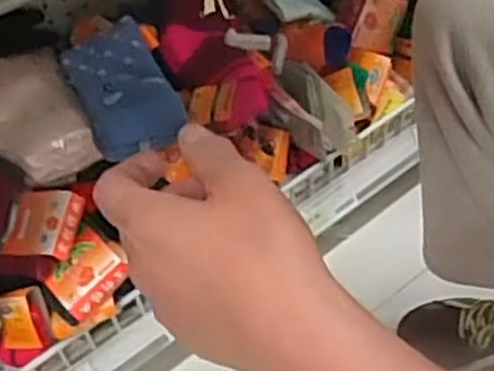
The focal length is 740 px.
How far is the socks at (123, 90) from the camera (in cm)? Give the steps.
Opposite edges: (97, 32), (157, 150)
Real size ≈ 13.1 cm
Apparent size = √((157 - 97)² + (150 - 32)²) = 132 px
Distance from the camera = focal length × real size / apparent size = 740 × 13.1 / 132 = 73.4 cm
